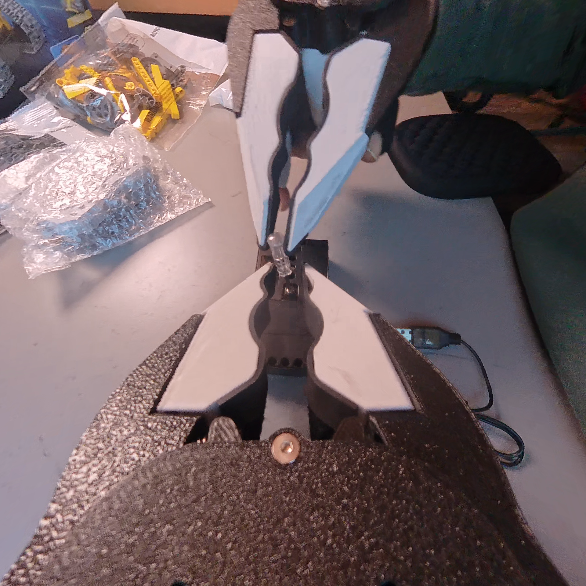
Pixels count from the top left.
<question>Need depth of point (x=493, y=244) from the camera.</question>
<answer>About 23.1 centimeters.</answer>
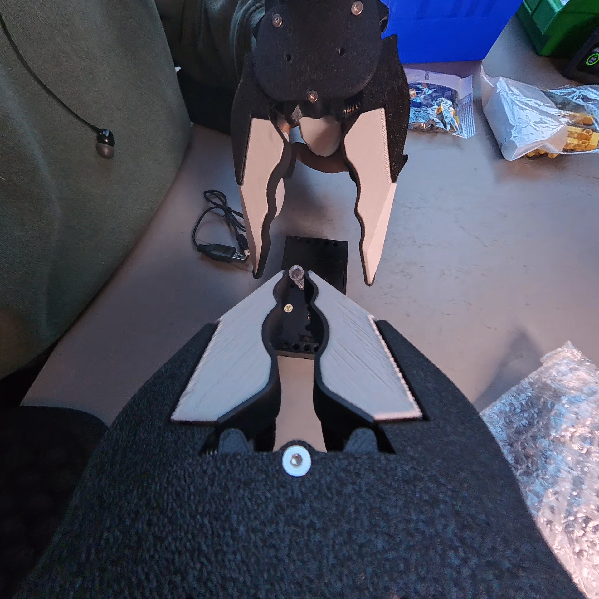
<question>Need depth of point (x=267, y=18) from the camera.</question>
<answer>About 14.1 centimeters.</answer>
